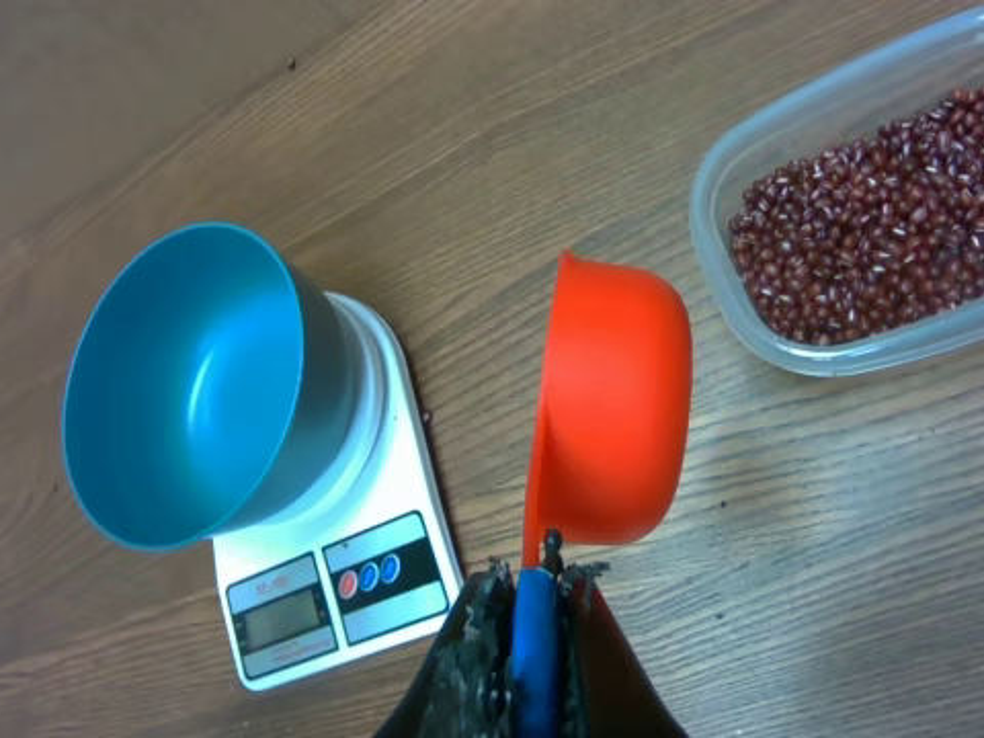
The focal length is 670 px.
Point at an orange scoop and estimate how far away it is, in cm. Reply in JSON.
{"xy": [613, 386], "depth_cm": 11.7}
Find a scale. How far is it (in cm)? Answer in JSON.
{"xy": [337, 575], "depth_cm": 36.9}
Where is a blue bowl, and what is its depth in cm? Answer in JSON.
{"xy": [214, 380], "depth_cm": 40.7}
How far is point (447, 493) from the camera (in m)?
0.378
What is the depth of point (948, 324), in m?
0.236
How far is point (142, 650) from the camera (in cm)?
43.7
